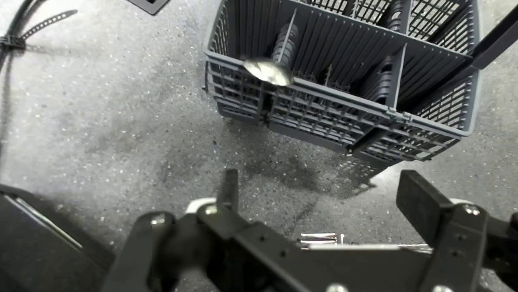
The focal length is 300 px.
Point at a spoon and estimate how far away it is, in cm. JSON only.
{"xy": [269, 72], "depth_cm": 20.0}
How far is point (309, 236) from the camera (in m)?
0.31
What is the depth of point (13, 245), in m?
0.23
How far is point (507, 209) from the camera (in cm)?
34.1
